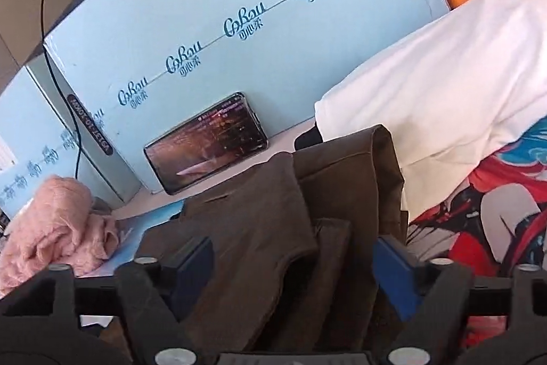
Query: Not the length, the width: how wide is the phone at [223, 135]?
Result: 7.4 centimetres
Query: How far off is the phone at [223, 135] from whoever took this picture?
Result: 48.4 centimetres
